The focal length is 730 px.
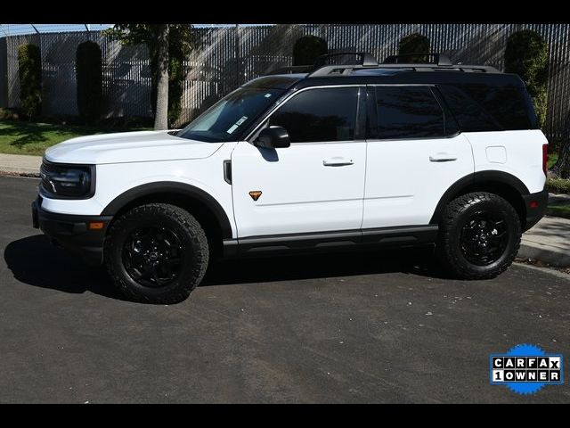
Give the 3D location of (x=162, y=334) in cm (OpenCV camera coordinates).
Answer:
(-89, 88, 532)

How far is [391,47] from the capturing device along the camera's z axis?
19594 millimetres

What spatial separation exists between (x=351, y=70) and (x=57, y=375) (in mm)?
3787

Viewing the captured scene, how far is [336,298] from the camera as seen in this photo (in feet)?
20.7

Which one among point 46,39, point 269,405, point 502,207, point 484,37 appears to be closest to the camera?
point 269,405

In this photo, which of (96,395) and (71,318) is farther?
(71,318)

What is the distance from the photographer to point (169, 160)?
5957mm

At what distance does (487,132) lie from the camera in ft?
22.4

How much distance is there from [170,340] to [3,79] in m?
24.4

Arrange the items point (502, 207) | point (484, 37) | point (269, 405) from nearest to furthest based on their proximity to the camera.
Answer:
point (269, 405) < point (502, 207) < point (484, 37)

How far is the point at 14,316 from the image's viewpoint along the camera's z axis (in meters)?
5.64

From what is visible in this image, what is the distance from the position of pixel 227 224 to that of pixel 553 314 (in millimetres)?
2763

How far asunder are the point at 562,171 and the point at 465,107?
6.28 metres

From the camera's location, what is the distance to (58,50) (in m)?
25.1

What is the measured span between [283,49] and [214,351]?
16941 mm

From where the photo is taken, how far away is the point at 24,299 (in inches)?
240

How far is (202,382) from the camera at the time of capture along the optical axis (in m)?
4.48

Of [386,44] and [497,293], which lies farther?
[386,44]

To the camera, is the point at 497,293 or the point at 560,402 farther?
the point at 497,293

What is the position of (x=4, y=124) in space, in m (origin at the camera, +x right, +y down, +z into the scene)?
(-8.40, -2.67, 21.91)

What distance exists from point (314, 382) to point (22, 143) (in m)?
14.9

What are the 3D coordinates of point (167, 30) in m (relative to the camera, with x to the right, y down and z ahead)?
(-3.02, -4.72, 18.89)

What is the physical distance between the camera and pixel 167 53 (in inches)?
747
